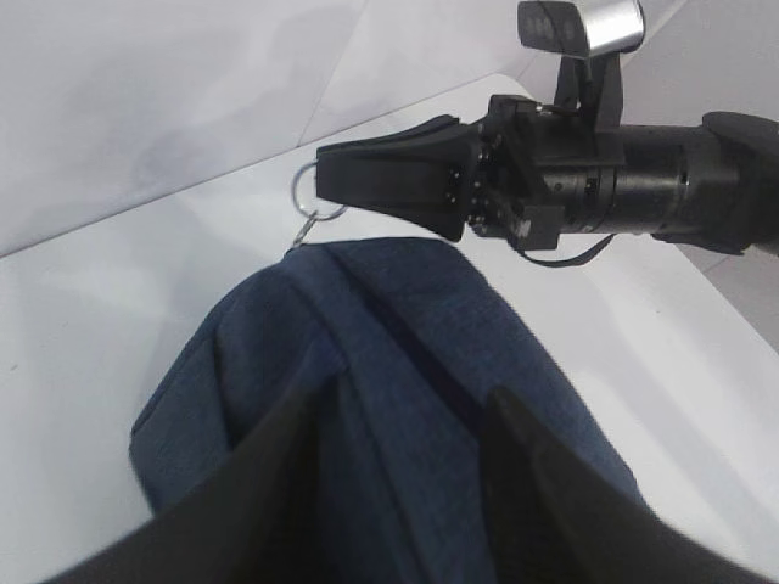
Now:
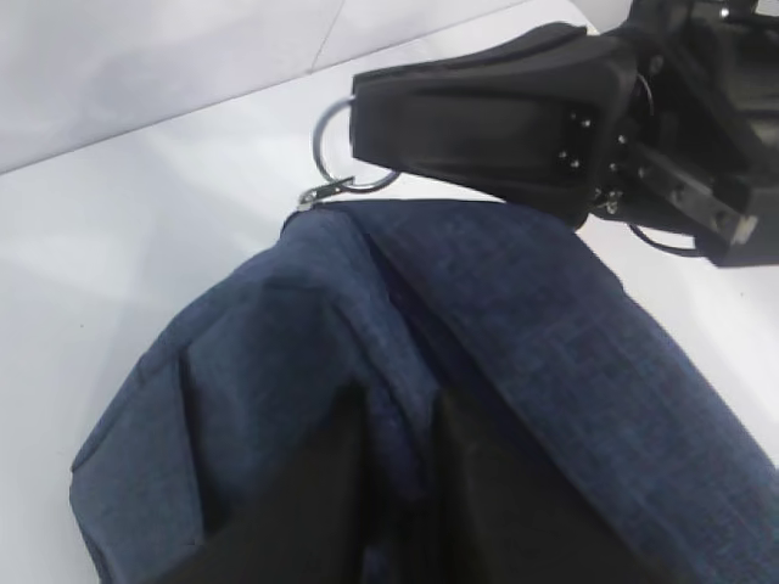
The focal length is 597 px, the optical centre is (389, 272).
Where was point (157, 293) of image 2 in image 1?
[189, 310]
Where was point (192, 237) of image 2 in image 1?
[213, 270]
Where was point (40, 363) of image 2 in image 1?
[110, 357]
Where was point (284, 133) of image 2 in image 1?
[279, 192]
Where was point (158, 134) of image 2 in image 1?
[187, 196]
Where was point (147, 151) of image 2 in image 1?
[180, 209]
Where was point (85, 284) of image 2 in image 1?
[139, 303]
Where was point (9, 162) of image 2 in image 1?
[84, 219]
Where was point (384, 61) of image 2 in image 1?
[356, 134]
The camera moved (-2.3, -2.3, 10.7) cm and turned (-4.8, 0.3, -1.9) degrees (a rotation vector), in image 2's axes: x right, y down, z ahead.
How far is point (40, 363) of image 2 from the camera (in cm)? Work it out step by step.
Match in image 1: (110, 357)
Lens distortion: small
Corrected for the turn = (110, 357) rotated by (4.8, -0.3, 1.9) degrees = (107, 297)
Parallax in x = 107 − 40 = 67 px
Pixels from centre = 107 − 389 = -282 px
Depth = (focal length × move right − pixels from centre × move ahead) / parallax = (597 × (-2.3) − (-282) × 10.7) / 67 = (-1373.1 − (-3017.4)) / 67 = 1644.3 / 67 = 24.5 cm
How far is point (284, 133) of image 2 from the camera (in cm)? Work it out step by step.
Match in image 1: (279, 192)
Lens distortion: small
Corrected for the turn = (279, 192) rotated by (4.8, -0.3, 1.9) degrees = (278, 137)
Parallax in x = 278 − 284 = -6 px, too small to triangulate
Depth by eye ≈ 35.2 cm
